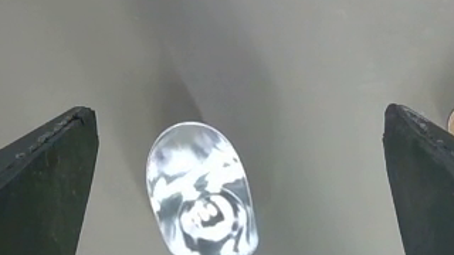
How much more forward travel do the fingers need to be level with the shiny metal scoop (inches)? Reply in plain English.
=> 2.4 inches more.
left or right of the jaws: the shiny metal scoop
Reply in plain English.
=> Left, I think.
